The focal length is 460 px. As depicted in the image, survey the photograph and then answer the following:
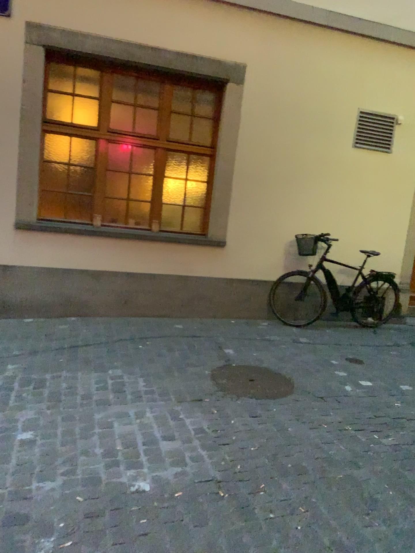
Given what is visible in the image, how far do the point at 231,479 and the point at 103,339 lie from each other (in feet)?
8.26

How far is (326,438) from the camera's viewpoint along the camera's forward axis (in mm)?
2941

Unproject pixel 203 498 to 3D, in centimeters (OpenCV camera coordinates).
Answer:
(-2, 111, 222)

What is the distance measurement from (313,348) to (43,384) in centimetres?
280

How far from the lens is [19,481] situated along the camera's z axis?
2270 mm

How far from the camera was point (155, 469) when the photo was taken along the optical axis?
246cm

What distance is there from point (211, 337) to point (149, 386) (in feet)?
4.82

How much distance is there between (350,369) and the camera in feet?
14.4

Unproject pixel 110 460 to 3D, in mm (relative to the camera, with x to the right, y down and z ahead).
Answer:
(-527, 1037, 2516)

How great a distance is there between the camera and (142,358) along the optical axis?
4195 millimetres

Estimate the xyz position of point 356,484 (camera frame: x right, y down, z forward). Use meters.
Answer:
(0.79, 1.13, 2.43)

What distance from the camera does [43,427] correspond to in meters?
2.83

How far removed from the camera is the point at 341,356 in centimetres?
475

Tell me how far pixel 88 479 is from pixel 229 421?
3.55 feet

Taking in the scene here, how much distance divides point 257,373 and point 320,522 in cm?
198

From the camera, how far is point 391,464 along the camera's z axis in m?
2.67

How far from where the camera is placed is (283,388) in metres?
3.76
